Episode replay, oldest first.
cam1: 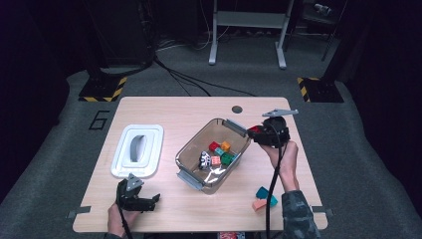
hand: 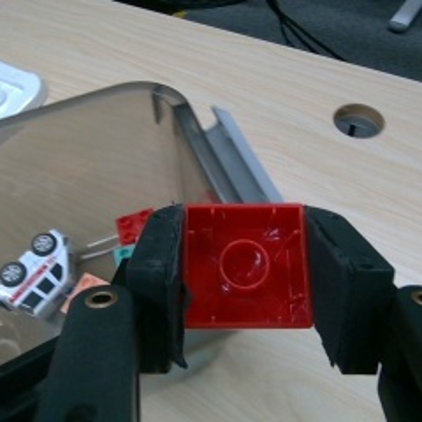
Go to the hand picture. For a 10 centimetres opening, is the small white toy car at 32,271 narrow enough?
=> yes
